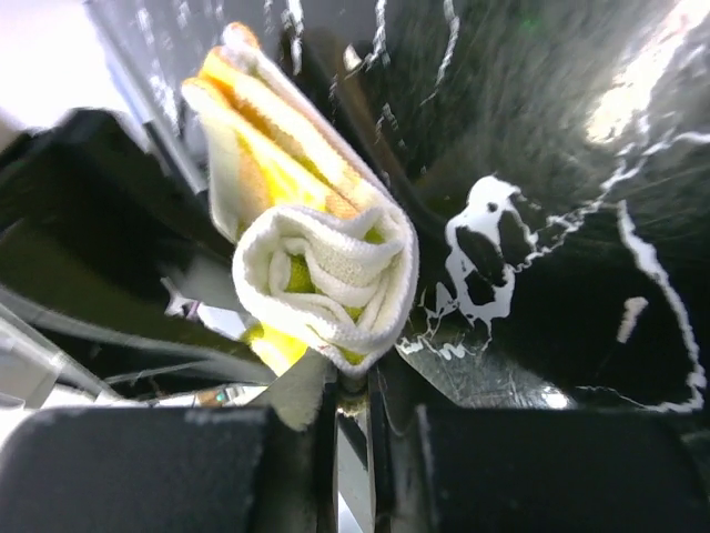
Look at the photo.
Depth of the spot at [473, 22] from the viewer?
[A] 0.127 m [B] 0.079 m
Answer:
[B]
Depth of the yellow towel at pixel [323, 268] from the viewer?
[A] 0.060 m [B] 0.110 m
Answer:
[B]
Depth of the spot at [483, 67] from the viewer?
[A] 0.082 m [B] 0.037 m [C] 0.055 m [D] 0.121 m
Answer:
[A]
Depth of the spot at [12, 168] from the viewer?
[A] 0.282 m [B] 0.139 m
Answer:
[B]
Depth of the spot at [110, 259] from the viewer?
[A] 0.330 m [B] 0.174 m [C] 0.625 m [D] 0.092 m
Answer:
[B]
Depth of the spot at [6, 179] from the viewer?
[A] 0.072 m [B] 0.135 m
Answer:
[B]
